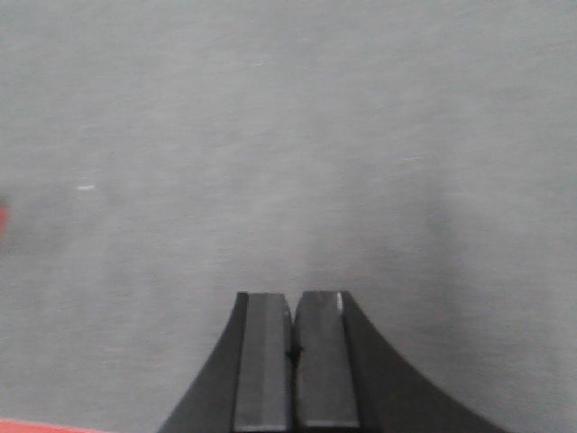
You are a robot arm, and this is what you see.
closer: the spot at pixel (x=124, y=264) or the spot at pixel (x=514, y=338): the spot at pixel (x=514, y=338)
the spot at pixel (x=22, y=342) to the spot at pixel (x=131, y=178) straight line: 111 millimetres
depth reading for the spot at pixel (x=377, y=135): 272 millimetres
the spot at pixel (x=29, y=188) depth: 293 millimetres
